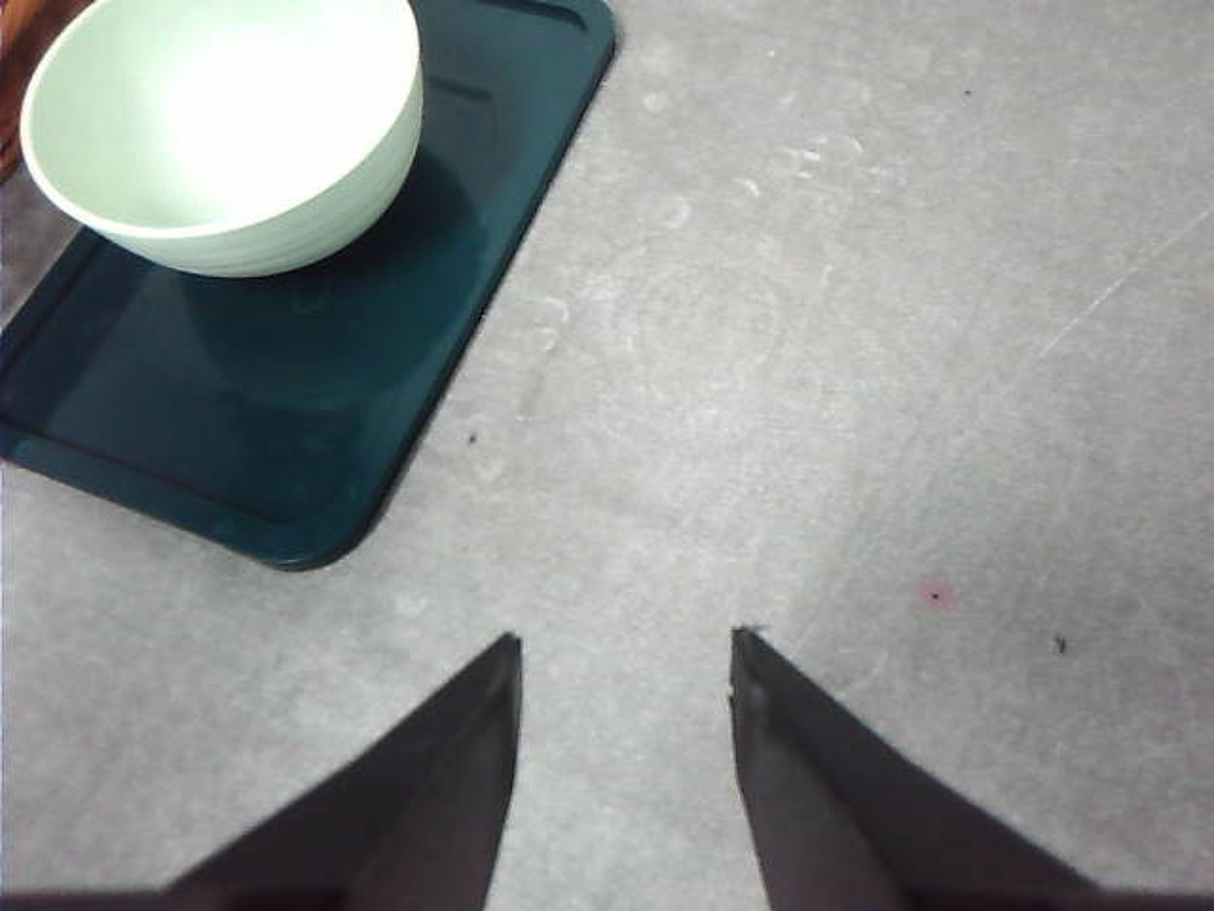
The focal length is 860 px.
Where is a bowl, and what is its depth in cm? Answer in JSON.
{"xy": [230, 137], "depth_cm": 33.0}
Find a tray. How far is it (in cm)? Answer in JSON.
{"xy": [251, 412], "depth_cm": 30.0}
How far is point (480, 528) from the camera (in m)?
0.281
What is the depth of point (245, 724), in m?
0.261
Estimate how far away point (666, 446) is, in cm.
28.9
